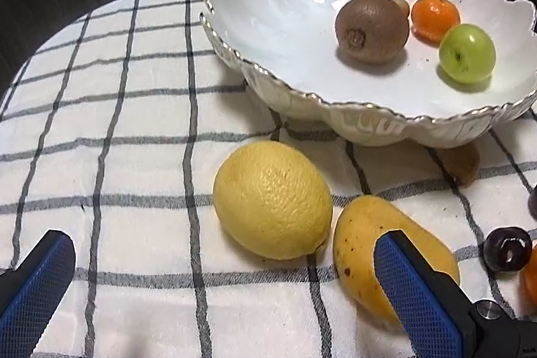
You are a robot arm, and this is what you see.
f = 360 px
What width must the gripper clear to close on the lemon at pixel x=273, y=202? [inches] 2.4 in or so.
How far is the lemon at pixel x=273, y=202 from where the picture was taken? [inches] Somewhere near 6.2 in.
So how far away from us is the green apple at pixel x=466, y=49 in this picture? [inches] I'd say 8.7 in.
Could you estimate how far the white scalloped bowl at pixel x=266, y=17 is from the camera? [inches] About 12.6 in from the camera.
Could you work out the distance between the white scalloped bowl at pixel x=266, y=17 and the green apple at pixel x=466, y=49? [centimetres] My estimate is 17.7 cm.
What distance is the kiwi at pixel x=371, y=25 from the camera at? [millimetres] The camera is 247 mm from the kiwi at pixel x=371, y=25.
